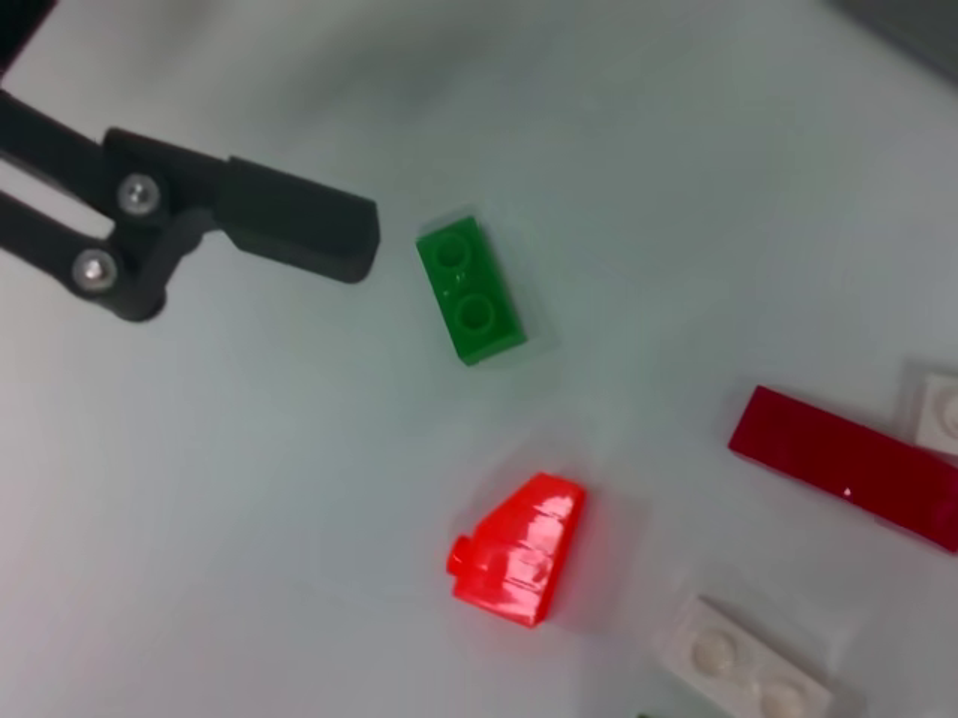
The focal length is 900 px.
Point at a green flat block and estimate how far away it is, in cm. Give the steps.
Position in the image: (469, 289)
Opposite edges: (445, 225), (495, 353)
Apparent span = √((495 − 445)² + (353 − 225)²) = 137 px
True span ≈ 3.3 cm
Distance from the camera = focal length × true span / apparent span = 900 × 3.3 / 137 = 21.7 cm
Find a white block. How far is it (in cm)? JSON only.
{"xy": [747, 675], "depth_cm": 18.5}
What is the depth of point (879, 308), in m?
0.200
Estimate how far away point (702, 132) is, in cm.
21.4
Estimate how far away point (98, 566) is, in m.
0.226
